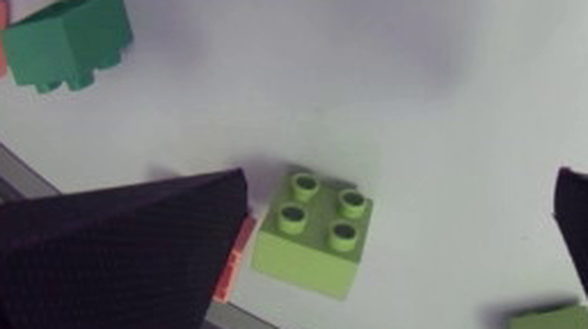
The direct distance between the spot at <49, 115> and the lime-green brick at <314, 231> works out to 0.12 m.
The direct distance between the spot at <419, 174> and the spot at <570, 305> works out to 0.09 m.
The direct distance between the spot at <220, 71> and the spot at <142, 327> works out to 0.10 m.
